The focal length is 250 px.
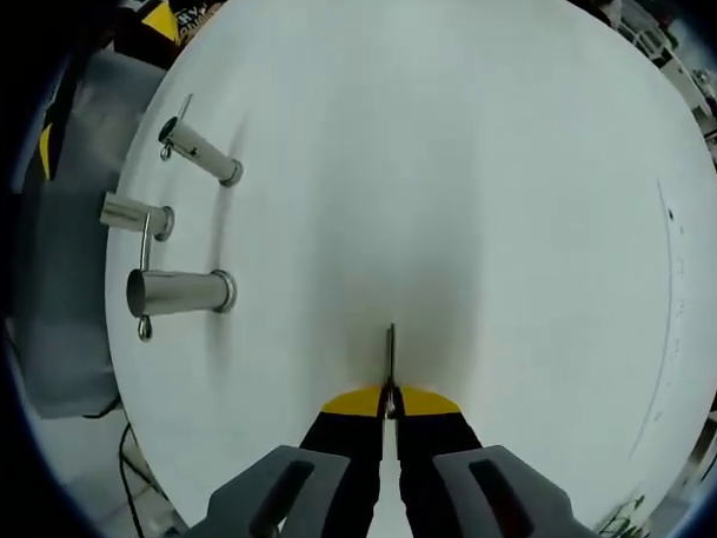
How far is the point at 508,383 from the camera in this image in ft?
0.352

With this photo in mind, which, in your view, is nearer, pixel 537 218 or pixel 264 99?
pixel 537 218

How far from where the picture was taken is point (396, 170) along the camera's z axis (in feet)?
0.403

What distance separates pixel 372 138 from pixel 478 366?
0.136 meters

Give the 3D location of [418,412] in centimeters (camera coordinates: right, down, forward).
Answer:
(2.1, 5.2, 7.7)

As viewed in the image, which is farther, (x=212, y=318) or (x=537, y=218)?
(x=212, y=318)

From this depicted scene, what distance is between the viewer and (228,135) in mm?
141

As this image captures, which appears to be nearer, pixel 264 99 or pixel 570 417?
pixel 570 417

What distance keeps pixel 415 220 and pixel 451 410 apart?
0.088m

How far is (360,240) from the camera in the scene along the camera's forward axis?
123 millimetres

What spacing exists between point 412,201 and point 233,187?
108 mm

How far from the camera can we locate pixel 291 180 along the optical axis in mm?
131

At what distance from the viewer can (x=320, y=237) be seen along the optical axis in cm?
12.6

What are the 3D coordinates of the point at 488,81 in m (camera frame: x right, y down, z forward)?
(0.085, -0.131, 0.118)

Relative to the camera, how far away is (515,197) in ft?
0.371

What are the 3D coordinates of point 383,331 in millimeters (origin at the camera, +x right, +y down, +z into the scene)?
(12, 30, 119)

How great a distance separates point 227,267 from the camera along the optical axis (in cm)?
13.3

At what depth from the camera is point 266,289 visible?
0.129m

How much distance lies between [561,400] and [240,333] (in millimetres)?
200

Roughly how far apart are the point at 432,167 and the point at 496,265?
0.061 m

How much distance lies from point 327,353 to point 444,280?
0.069m
